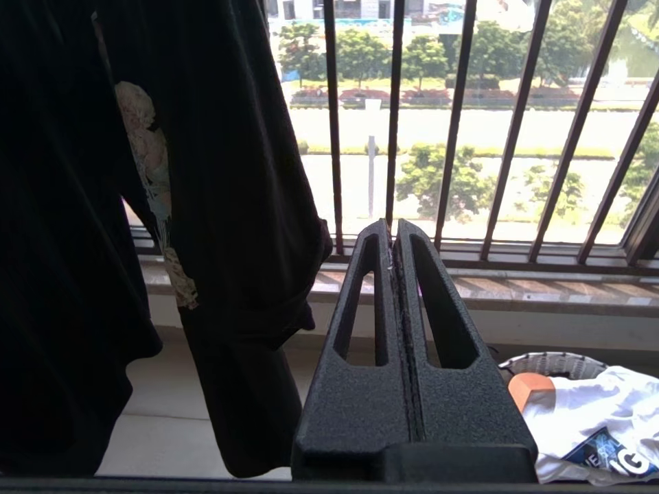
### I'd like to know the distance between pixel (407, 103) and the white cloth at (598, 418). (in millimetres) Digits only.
720

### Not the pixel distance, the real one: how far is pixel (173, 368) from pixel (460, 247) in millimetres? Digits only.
941

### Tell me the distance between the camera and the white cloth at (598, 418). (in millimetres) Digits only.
767

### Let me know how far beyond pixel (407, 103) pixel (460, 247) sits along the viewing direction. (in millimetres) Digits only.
219

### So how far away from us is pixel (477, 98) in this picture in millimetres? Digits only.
929

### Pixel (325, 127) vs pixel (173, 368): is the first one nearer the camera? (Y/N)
Y

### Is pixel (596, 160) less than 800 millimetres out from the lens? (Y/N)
N

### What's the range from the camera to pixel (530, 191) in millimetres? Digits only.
1057

